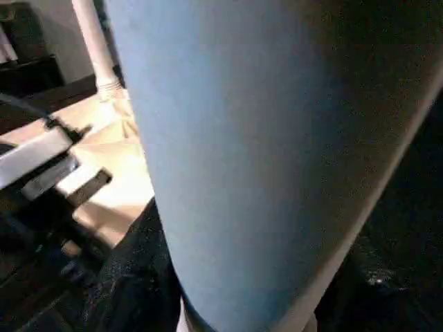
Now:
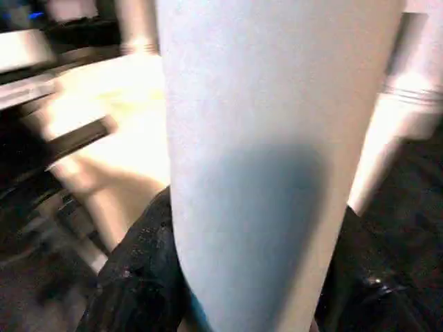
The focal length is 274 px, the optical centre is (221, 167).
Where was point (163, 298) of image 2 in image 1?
on the gripper
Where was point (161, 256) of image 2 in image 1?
on the gripper
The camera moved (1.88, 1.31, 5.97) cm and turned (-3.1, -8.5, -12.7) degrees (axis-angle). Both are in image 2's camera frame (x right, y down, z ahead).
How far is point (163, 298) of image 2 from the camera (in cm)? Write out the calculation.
In image 1: it moves with the camera, so can't triangulate
Depth by eye ≈ 6.1 cm
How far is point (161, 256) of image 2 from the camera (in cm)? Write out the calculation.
In image 1: it moves with the camera, so can't triangulate
Depth by eye ≈ 6.5 cm
